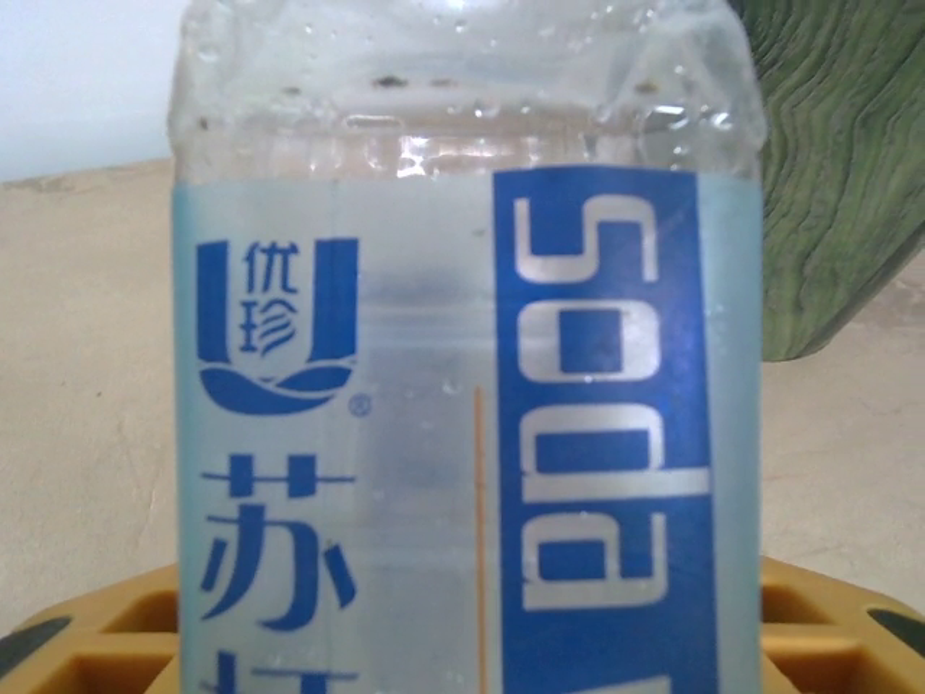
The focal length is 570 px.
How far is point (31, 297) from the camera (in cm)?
38.5
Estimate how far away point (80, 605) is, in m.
0.07
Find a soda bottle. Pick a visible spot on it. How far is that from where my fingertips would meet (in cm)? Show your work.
Where the fingertips would meet: at (461, 549), depth ≈ 9.4 cm
Soda bottle: at (467, 220), depth ≈ 5.6 cm
Forward = object depth - fingertip depth = 5.6 - 9.4 = -3.8 cm
Right of the fingertips ≈ 0.0 cm
Down from the fingertips ≈ -4.6 cm
Distance = √(forward² + right² + down²) = √((-3.8)² + 0.0² + (-4.6)²) = 6.0 cm
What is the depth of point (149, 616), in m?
0.07
